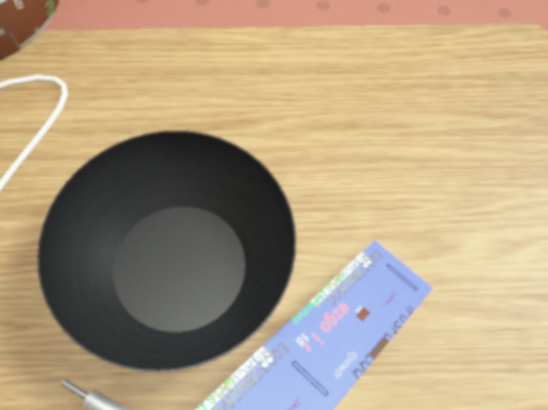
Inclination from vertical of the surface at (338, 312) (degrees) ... 67
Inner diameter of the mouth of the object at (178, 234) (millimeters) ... 134
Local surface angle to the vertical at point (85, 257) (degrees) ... 40
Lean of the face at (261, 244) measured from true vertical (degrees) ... 41
